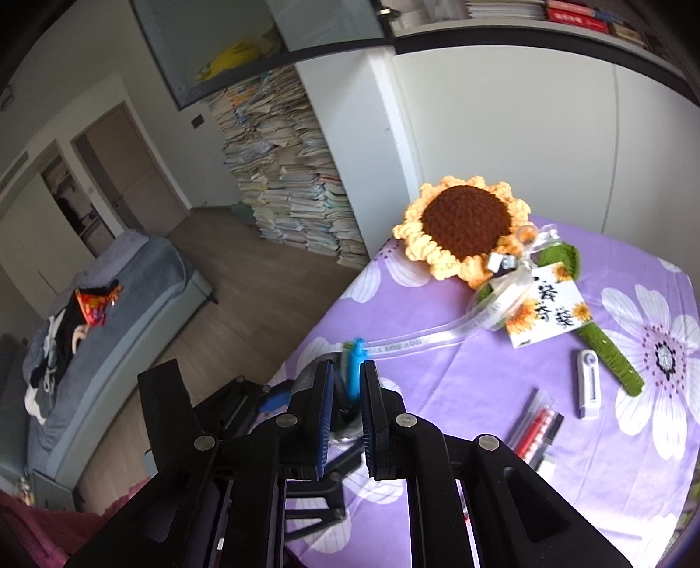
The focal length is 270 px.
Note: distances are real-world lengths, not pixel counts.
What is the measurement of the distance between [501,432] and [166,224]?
3.971 meters

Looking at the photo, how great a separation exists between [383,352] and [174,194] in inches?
152.72

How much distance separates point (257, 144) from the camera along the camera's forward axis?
3.352ft

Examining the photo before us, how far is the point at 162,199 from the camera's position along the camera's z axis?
283.4cm

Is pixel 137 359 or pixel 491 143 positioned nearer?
pixel 491 143

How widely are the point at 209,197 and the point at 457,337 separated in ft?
10.110

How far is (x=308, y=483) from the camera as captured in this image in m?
0.146

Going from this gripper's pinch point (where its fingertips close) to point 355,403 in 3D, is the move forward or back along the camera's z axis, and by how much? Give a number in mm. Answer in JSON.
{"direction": "forward", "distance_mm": 43}

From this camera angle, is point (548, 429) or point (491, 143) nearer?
point (548, 429)

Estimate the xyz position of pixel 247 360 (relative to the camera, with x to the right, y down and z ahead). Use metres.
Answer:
(-0.423, 0.262, 1.066)

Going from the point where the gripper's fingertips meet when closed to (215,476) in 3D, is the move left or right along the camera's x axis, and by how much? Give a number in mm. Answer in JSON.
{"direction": "left", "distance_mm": 37}

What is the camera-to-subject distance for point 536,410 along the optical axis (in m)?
0.201

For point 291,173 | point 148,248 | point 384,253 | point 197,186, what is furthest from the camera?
point 197,186

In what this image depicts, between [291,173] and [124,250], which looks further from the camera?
[124,250]

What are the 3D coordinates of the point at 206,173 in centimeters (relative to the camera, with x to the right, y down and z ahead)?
(-140.6, -124.4, 220.4)

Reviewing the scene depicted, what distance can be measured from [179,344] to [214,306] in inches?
12.05

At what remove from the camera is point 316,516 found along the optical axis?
12.8 cm

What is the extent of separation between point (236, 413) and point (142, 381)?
97 millimetres

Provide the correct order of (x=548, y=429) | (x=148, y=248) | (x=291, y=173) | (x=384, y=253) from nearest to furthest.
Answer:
(x=548, y=429) < (x=384, y=253) < (x=291, y=173) < (x=148, y=248)

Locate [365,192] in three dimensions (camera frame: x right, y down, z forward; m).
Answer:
(0.054, -0.324, 0.780)

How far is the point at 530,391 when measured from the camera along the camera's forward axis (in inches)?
8.54

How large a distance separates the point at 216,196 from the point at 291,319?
208.6 cm

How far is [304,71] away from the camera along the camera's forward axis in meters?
0.524

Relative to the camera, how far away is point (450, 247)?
0.327 meters

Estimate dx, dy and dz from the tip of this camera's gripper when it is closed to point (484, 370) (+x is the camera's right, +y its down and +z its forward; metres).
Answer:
(0.142, 0.039, 0.123)

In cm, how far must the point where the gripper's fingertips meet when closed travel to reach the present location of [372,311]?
23.0

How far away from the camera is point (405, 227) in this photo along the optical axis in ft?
1.216
